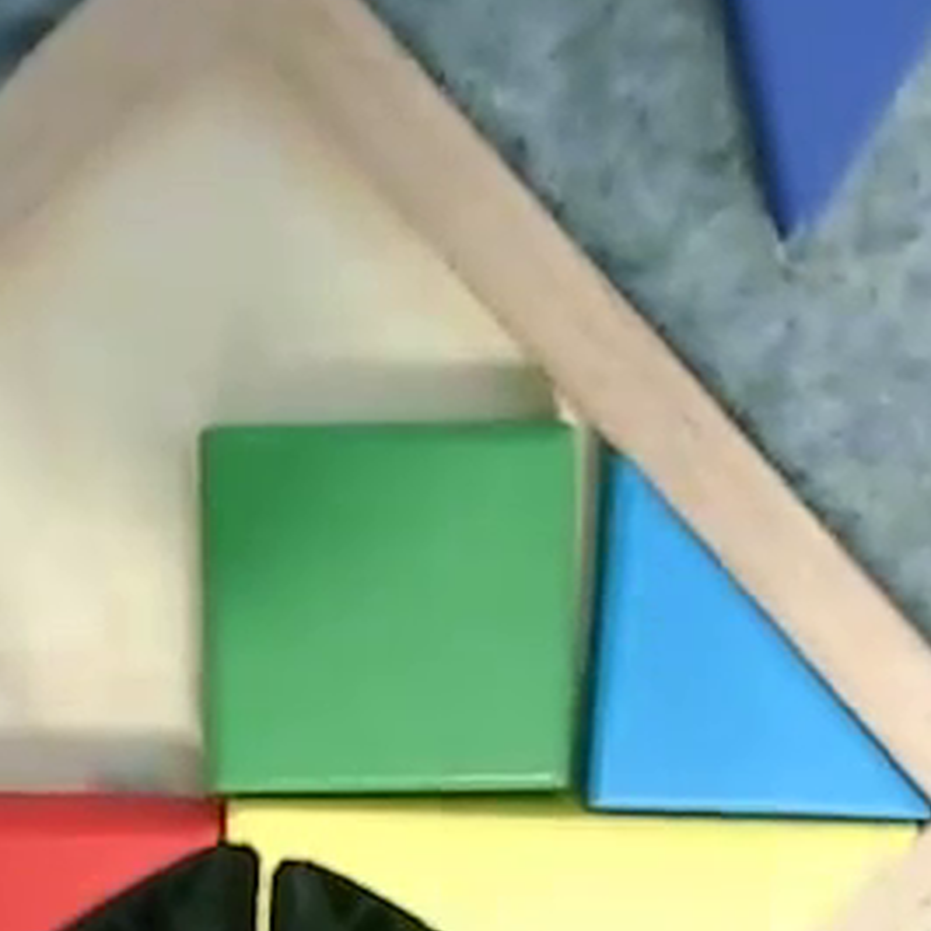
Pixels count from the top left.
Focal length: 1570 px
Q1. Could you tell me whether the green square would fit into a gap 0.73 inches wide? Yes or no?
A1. no

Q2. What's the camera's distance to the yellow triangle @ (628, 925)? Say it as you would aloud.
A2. six inches

